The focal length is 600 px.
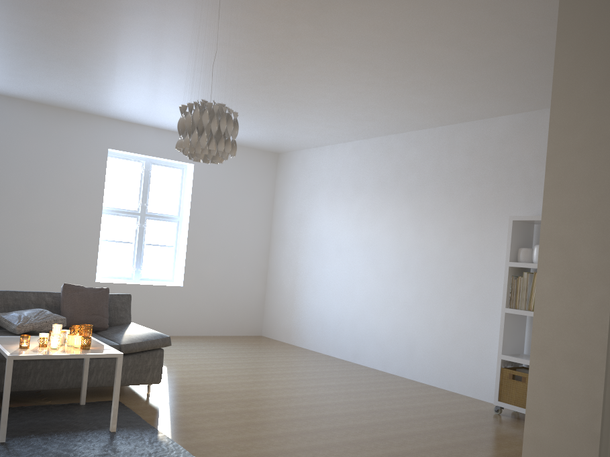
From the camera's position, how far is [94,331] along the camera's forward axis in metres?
5.15

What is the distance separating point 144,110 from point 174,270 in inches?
94.4

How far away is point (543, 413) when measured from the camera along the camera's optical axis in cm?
110

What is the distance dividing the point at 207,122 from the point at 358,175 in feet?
14.4

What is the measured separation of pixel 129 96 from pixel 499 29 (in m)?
4.05

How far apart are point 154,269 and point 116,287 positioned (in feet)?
2.27

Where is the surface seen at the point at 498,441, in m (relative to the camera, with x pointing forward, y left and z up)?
(4.34, -1.42, -1.57)

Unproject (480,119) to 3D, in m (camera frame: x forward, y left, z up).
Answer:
(6.11, -1.78, 1.11)

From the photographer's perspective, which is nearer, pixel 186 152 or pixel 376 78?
pixel 186 152

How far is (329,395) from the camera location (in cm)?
534

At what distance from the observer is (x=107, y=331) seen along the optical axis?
5060 mm

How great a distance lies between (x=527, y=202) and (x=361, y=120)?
2.00 m

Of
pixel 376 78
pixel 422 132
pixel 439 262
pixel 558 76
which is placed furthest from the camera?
pixel 422 132

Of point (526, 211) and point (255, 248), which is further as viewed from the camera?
point (255, 248)

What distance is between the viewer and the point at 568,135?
1.12 meters

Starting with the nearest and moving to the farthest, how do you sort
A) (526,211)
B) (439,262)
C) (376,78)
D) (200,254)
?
1. (376,78)
2. (526,211)
3. (439,262)
4. (200,254)

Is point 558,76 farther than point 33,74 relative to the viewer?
No

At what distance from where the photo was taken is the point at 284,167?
8970 mm

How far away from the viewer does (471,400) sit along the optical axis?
5.69 m

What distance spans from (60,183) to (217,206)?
7.12 feet

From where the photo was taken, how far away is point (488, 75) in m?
4.76

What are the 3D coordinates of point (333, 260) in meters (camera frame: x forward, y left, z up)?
(7.80, -0.37, -0.43)

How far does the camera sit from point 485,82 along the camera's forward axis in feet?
16.2
